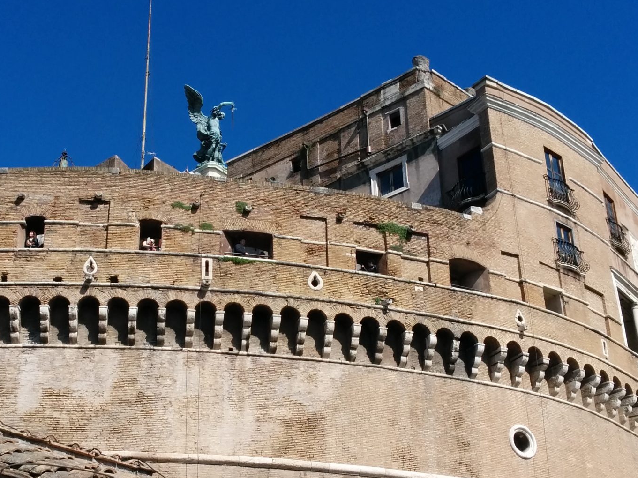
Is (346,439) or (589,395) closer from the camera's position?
(346,439)

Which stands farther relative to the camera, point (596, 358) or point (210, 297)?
point (596, 358)

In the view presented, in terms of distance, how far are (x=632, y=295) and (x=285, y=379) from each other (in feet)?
29.9

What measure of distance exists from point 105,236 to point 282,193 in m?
3.09

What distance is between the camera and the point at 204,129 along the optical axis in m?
23.4

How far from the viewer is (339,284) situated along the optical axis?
16.7m

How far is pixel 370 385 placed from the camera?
53.3 ft

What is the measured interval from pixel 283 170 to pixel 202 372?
1189 cm

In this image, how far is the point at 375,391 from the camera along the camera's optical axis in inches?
638

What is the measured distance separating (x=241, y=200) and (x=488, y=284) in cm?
441

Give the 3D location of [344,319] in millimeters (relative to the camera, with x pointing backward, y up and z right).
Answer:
(-16429, -1239, 394)

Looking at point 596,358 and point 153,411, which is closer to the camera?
point 153,411

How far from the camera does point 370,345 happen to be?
16.6 meters

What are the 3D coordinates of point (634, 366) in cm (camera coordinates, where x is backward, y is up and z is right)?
(-2024, -239, 586)

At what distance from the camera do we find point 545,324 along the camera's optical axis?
59.9 feet

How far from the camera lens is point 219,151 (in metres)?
23.4

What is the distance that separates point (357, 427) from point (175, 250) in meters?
3.95

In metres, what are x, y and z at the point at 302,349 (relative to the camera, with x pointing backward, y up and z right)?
(-16.11, -1.67, -0.26)

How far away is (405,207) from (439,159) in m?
3.46

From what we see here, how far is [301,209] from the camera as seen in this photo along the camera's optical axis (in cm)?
1769

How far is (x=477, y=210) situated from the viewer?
19102 millimetres
